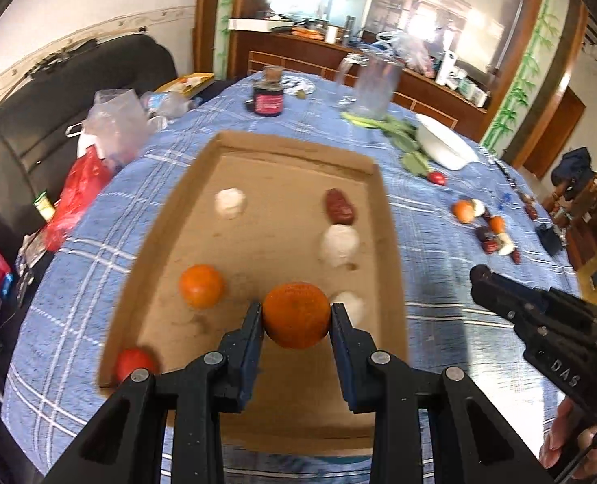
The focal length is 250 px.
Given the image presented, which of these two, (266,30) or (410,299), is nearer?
(410,299)

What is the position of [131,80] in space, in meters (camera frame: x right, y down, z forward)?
(-0.713, -0.694, 0.719)

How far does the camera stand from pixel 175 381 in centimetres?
6.5

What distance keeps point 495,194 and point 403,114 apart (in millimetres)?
294

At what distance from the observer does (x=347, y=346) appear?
0.083 meters

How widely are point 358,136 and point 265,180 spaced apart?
0.718ft

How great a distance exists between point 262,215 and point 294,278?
76 millimetres

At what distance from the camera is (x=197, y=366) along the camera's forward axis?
0.226 ft

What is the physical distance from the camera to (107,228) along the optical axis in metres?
0.196

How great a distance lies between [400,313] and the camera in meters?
0.178

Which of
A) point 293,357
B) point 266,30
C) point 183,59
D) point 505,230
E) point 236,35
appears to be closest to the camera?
point 293,357

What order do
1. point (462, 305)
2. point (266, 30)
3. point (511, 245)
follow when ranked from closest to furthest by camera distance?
point (462, 305)
point (511, 245)
point (266, 30)

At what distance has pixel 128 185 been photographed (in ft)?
0.776

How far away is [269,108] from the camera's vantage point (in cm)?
38.1

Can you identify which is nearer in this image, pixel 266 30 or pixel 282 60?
pixel 266 30

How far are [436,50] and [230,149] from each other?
1.006 m

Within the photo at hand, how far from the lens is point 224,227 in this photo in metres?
0.232

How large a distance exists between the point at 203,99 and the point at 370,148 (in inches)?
34.48

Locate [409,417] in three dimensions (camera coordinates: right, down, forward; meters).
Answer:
(0.029, 0.045, 0.048)

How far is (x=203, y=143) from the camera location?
0.302 meters

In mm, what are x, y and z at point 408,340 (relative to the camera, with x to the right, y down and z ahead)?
(80, 72, 160)

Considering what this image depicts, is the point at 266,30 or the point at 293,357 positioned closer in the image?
the point at 293,357

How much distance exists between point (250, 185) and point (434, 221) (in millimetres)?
241
